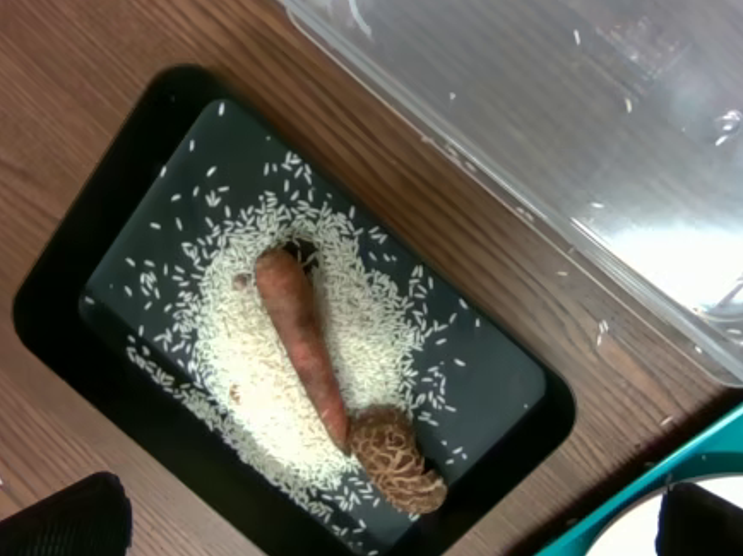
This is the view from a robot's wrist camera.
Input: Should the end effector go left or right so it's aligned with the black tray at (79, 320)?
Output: Left.
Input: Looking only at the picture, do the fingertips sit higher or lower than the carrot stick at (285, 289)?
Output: Lower.
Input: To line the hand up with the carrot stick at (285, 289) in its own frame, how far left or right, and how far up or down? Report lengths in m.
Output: Left: 0.058 m, down: 0.050 m.
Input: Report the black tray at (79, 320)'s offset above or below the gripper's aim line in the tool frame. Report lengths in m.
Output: Down: 0.087 m.
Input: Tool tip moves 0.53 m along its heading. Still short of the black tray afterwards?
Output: Nope.
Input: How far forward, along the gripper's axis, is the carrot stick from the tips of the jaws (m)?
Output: 0.200 m.
